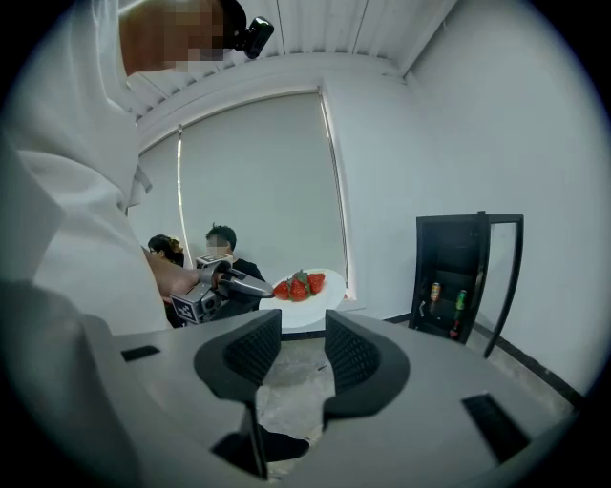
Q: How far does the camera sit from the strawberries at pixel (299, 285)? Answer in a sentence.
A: Its depth is about 258 millimeters.
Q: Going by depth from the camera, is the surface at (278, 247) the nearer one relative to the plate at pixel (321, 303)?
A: No.
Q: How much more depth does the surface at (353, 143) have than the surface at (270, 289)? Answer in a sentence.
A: The gap is 815 millimeters.
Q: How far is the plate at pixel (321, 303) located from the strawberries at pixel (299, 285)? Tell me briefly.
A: Close to 52 millimeters.
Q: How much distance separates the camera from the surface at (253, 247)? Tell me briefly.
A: Maybe 1349 millimeters.
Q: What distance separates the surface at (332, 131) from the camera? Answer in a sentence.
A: It's 1161 millimeters away.
